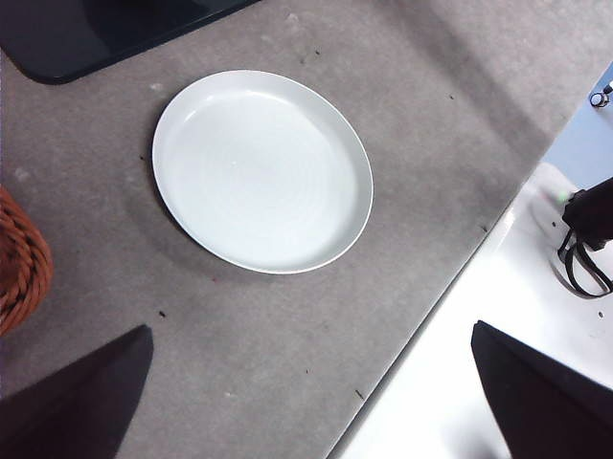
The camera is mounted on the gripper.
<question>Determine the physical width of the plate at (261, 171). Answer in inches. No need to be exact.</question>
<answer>about 7 inches</answer>
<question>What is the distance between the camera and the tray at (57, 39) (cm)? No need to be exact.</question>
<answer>about 34 centimetres</answer>
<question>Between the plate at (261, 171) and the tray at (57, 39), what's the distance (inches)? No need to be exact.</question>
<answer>about 7 inches</answer>
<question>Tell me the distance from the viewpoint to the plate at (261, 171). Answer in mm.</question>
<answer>about 371 millimetres</answer>
